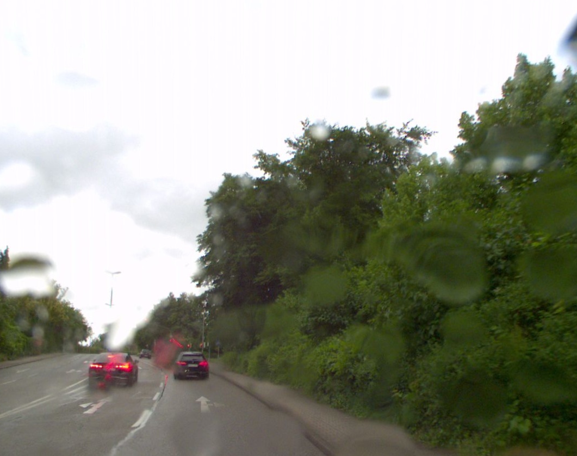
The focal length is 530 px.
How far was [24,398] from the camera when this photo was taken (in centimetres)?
1518

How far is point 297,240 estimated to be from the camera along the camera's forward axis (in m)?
32.7

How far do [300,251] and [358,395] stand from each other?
66.1 feet

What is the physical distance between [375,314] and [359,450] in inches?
278

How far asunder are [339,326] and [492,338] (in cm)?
862

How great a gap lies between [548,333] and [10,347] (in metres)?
48.7

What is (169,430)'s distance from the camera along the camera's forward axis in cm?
927

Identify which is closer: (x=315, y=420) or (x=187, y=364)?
(x=315, y=420)

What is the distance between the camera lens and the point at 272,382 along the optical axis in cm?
2254

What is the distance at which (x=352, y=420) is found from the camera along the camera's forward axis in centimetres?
1027

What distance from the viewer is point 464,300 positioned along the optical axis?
8.98m

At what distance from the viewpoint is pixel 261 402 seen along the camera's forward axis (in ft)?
47.9

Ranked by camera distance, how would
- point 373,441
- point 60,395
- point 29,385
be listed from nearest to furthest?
1. point 373,441
2. point 60,395
3. point 29,385

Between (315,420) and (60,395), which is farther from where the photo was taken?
(60,395)

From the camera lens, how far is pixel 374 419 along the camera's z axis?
10.5 meters

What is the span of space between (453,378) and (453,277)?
1891mm

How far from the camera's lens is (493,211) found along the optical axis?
34.7ft

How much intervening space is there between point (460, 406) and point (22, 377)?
24559 mm

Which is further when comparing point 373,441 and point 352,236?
point 352,236

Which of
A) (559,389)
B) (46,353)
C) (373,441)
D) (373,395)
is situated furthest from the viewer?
(46,353)

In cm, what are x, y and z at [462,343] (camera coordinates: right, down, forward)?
(248, 166, 773)

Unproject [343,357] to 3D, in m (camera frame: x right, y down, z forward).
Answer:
(1.30, 3.08, 12.63)

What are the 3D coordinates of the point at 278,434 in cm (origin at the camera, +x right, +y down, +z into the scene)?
(-18, 366, 907)
